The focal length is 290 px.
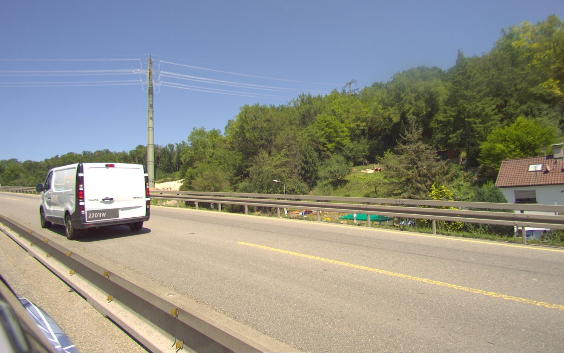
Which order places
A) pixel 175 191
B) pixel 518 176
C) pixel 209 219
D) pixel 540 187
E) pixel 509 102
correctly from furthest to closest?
pixel 509 102 > pixel 518 176 > pixel 540 187 > pixel 209 219 > pixel 175 191

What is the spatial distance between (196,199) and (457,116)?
48.8 metres

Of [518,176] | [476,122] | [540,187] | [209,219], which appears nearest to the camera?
[209,219]

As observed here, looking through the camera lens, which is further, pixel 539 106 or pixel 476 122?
pixel 539 106

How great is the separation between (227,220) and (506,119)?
59.1m

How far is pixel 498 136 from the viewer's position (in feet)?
130

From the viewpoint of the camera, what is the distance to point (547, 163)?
29501mm

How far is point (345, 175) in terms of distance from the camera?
59064mm

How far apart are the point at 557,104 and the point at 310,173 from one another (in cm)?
4458

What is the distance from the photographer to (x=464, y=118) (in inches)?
1873

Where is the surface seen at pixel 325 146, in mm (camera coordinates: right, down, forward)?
(11337, -6826, 69810)

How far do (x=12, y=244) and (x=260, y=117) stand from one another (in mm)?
71271

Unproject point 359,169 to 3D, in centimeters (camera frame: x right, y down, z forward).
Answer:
(1859, -126, 6672)

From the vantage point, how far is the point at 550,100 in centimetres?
5114

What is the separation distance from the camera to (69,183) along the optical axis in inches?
300

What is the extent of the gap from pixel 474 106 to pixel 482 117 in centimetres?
213

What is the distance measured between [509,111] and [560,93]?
23.5 feet

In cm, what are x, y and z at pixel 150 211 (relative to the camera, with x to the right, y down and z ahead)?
(-299, 83, 687)

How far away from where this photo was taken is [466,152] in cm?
5561

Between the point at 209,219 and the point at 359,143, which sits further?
the point at 359,143

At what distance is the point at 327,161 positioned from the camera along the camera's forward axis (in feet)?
220

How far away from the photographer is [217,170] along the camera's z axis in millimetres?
69359

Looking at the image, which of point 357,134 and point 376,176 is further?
point 357,134
